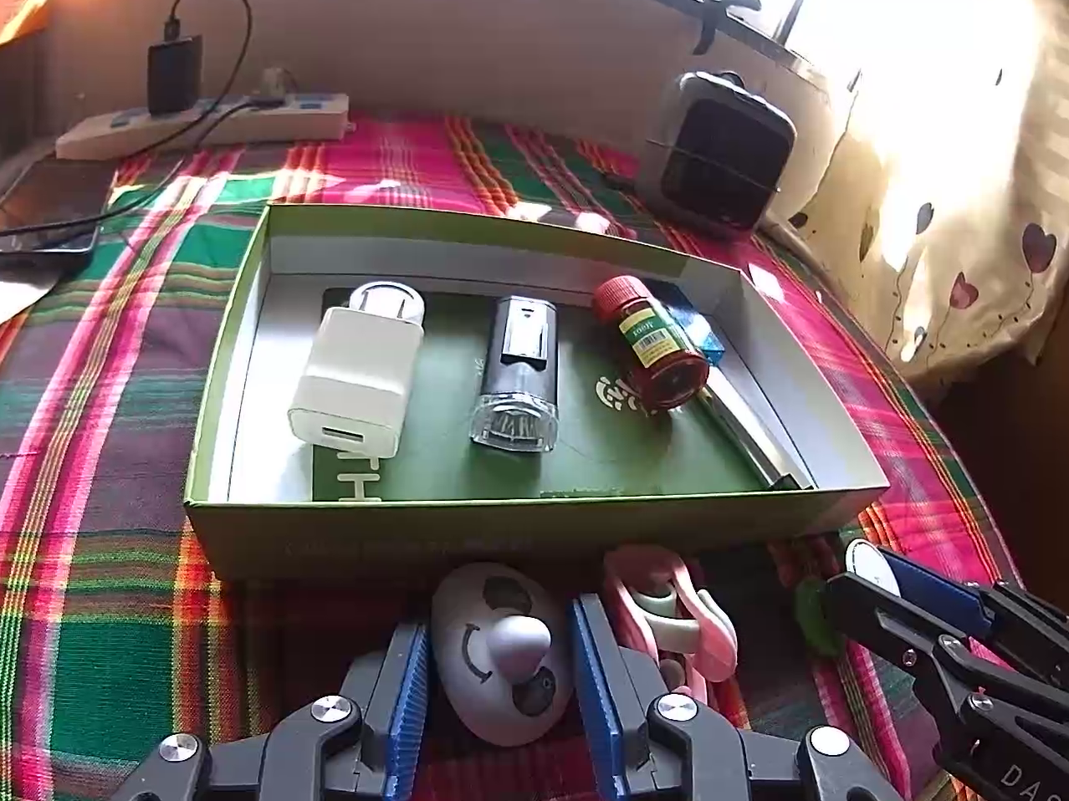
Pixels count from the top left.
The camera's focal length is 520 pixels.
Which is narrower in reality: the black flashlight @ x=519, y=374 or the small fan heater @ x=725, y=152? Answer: The black flashlight
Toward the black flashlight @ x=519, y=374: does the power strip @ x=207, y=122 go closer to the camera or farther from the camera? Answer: Closer
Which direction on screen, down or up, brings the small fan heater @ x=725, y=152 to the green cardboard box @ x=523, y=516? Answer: Down
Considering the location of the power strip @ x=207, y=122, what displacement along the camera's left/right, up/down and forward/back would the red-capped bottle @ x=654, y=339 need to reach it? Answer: Left: 284 millimeters, then up: 221 millimeters, then forward: 93 millimeters
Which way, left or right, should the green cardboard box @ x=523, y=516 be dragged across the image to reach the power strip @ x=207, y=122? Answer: Left
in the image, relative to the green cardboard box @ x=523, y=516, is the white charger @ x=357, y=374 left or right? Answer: Left
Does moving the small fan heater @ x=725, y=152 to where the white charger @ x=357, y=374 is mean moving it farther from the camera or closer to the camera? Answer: Closer
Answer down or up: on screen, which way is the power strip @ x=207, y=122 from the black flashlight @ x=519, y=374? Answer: Up
